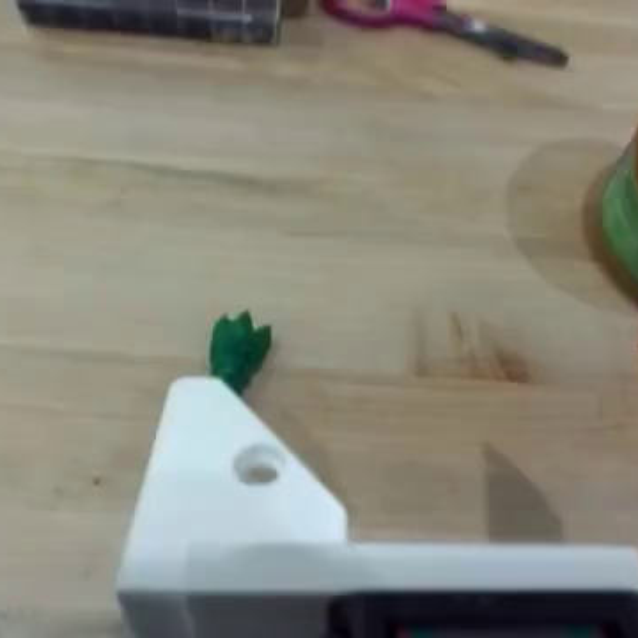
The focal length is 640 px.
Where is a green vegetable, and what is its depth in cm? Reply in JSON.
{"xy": [243, 342], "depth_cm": 40.0}
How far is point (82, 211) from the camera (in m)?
0.45
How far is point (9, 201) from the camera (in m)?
0.45
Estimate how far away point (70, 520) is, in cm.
34.9
